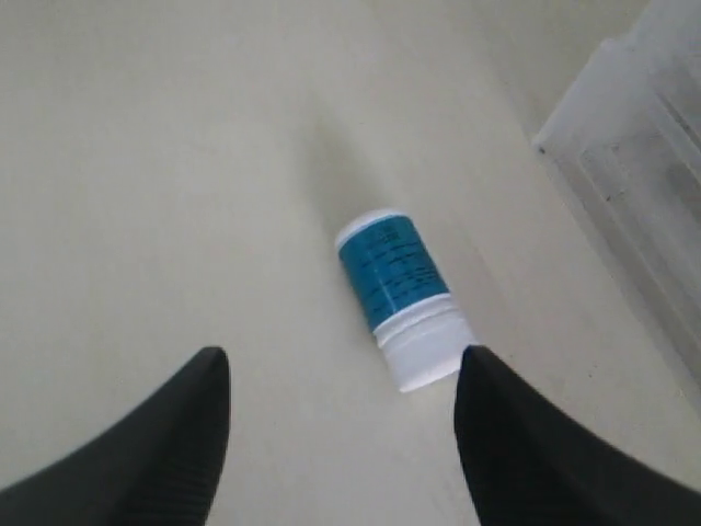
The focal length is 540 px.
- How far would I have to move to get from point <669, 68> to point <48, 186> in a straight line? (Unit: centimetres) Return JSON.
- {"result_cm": 28.9}
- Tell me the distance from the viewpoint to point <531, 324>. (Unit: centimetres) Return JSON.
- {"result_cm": 25.3}
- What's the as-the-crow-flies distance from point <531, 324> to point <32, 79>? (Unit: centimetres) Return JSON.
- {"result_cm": 28.9}
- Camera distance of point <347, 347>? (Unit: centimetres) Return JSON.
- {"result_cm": 23.6}
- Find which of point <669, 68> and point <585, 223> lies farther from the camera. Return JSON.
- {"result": "point <585, 223>"}
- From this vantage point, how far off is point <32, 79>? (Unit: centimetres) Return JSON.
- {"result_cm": 29.4}
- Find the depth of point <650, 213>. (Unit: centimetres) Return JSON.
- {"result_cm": 25.8}
